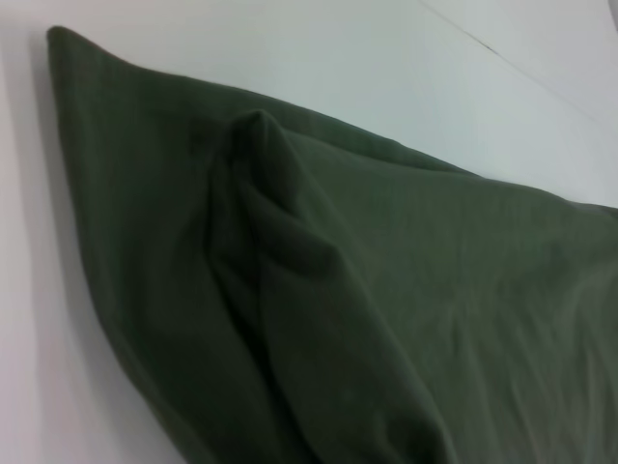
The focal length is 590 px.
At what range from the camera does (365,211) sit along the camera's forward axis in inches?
12.65

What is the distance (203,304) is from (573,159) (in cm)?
47.9

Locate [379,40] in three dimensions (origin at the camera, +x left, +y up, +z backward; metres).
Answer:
(-0.051, 0.130, -0.392)

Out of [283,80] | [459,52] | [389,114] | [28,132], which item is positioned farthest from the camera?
[459,52]

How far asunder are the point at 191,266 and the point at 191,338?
29 mm

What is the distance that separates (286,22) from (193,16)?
0.219ft

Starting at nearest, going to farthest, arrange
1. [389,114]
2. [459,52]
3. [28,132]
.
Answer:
[28,132], [389,114], [459,52]

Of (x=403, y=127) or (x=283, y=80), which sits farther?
(x=403, y=127)

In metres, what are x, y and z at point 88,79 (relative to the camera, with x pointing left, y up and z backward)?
(0.081, 0.059, -0.225)

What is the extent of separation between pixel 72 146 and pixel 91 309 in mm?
59

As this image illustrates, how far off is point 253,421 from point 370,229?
13.1 cm

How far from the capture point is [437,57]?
44.5 centimetres

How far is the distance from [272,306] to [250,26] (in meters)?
0.152

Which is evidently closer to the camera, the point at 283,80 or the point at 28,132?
the point at 28,132

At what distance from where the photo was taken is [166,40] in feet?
0.856

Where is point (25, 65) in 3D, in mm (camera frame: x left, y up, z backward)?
(98, 61, -211)

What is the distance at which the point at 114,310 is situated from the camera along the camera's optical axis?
20.4 cm

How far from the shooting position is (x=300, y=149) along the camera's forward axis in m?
0.296

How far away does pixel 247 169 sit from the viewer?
0.259 meters

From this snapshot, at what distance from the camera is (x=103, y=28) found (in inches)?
9.45

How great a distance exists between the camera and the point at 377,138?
0.347 metres

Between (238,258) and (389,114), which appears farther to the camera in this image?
(389,114)

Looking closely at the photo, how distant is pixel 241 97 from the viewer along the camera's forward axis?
277 mm
